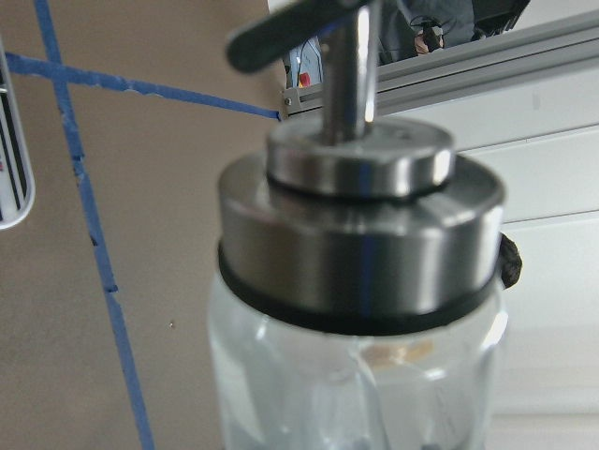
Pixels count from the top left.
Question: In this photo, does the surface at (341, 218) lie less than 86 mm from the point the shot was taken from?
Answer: no

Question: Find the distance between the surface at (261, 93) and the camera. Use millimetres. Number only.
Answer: 527

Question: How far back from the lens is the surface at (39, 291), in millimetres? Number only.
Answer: 212

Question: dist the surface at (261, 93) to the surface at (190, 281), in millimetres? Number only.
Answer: 284

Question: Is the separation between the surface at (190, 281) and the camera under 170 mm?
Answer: no

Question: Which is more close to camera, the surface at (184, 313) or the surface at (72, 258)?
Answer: surface at (72, 258)

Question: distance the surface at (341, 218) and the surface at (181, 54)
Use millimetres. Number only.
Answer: 244

